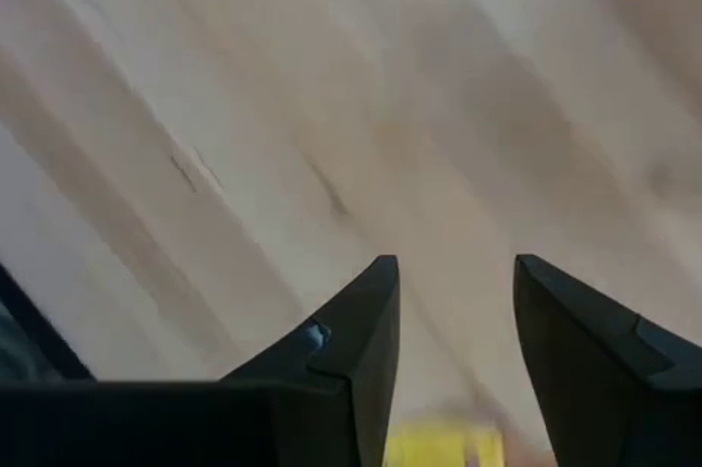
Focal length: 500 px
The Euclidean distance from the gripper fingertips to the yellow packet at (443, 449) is 128 mm.
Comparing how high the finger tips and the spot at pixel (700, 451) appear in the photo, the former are higher.
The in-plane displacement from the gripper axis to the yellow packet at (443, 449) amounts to 2 mm to the left and 114 mm down.
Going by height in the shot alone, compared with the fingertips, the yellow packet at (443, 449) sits lower.
